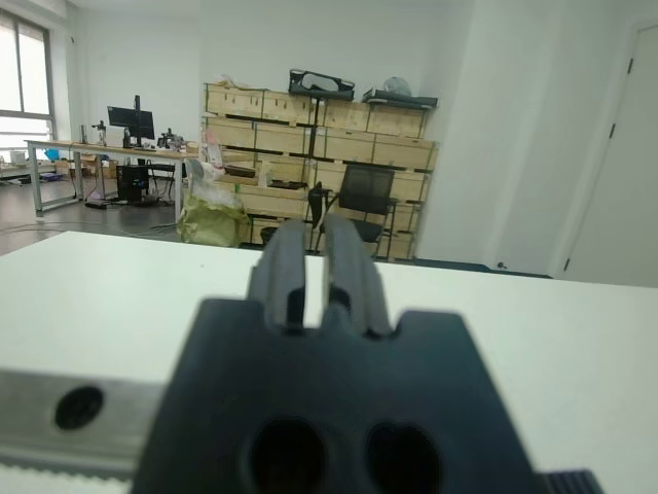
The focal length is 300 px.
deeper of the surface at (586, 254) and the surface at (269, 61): the surface at (269, 61)
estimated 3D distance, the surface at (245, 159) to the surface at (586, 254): 2.81m
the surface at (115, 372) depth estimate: 0.28m
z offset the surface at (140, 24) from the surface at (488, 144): 1.10m
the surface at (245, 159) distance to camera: 2.94m
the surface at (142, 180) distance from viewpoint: 3.50m
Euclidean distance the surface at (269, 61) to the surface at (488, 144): 2.26m
